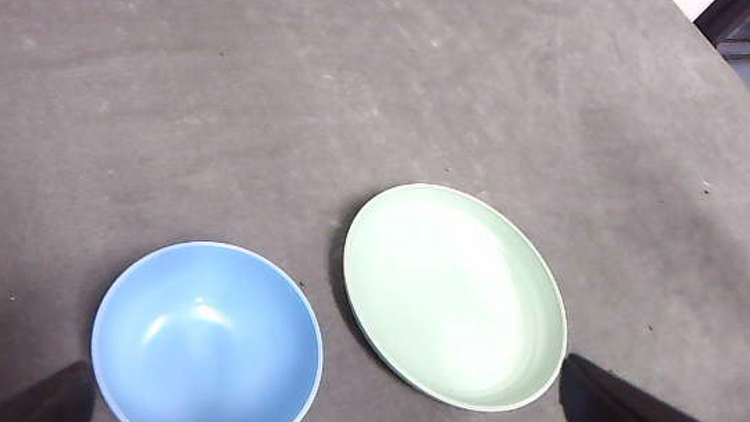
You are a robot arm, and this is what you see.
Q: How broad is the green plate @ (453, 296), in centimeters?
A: about 19.8 cm
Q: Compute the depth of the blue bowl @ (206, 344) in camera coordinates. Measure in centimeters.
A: about 42.0 cm
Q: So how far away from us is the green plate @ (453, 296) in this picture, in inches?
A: about 20.5 in
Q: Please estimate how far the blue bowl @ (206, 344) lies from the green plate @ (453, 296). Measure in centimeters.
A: about 21.2 cm
